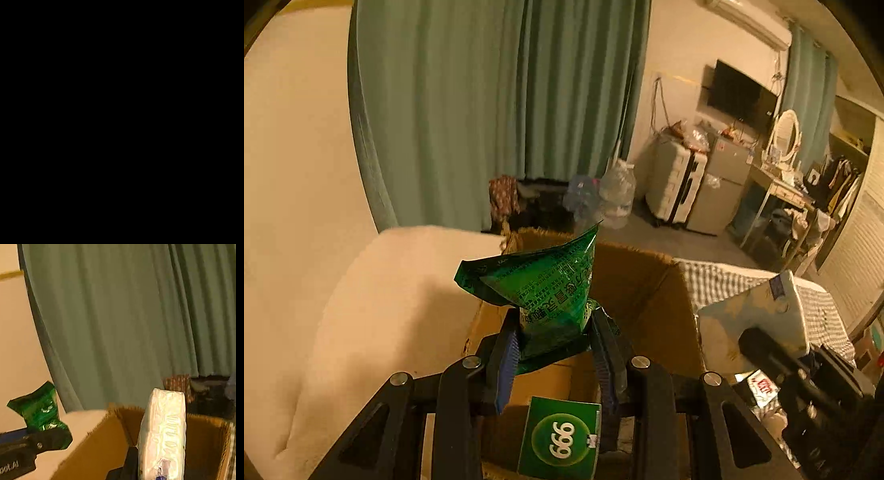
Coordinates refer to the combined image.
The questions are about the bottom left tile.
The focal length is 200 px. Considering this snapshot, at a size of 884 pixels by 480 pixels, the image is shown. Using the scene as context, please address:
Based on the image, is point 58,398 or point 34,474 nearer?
point 34,474

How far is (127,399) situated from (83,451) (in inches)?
31.36

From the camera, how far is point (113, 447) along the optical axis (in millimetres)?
359

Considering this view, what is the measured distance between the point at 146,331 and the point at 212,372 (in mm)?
1079

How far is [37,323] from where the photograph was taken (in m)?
0.65

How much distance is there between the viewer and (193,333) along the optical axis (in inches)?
73.47

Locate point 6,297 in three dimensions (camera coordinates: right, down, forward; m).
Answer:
(-0.358, -0.218, 0.537)

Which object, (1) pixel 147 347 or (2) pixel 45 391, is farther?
(1) pixel 147 347

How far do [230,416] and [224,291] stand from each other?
1139mm

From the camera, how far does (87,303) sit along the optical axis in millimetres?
907

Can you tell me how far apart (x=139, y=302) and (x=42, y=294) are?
0.67 meters

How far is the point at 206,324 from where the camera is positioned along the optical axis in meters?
1.80

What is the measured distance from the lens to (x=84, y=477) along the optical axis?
293 millimetres

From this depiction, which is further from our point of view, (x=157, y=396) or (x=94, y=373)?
(x=94, y=373)

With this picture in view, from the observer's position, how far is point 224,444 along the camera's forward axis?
219 mm

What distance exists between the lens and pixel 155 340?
4.680ft

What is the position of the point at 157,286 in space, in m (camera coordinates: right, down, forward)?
(0.289, -0.619, 1.509)
